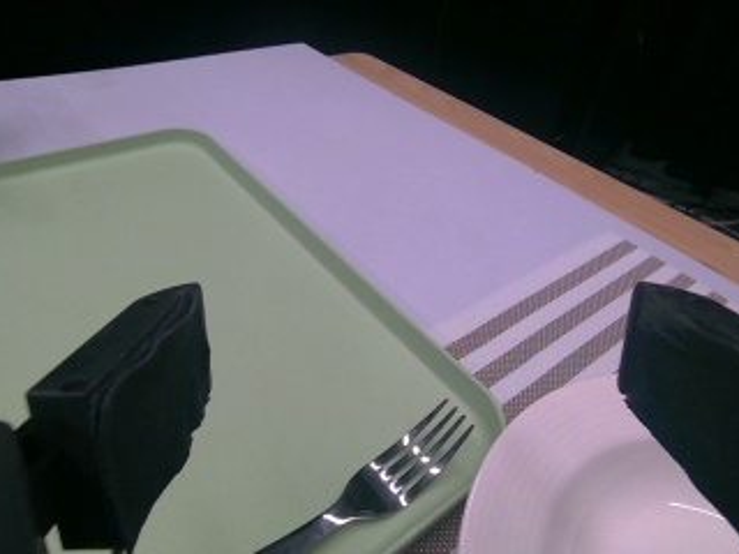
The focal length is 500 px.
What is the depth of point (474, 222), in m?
0.385
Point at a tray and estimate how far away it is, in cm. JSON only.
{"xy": [28, 243], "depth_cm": 31.7}
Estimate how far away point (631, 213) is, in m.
0.447
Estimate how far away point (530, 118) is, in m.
1.734
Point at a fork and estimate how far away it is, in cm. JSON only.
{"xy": [389, 483], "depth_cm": 21.5}
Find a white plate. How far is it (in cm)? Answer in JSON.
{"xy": [583, 490], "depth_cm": 20.1}
